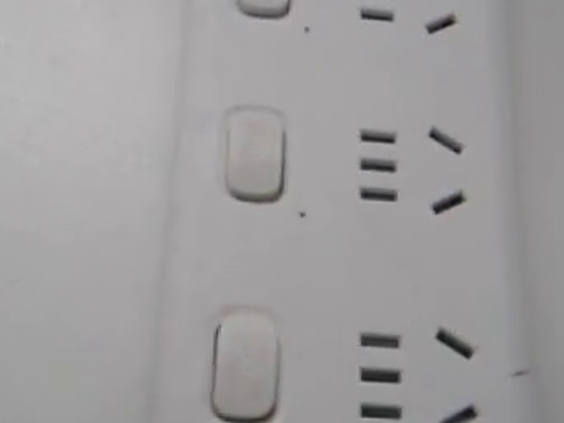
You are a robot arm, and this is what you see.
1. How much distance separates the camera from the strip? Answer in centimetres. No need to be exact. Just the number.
16
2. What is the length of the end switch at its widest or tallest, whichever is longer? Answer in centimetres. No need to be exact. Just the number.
2
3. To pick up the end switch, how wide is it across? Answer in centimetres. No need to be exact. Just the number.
1
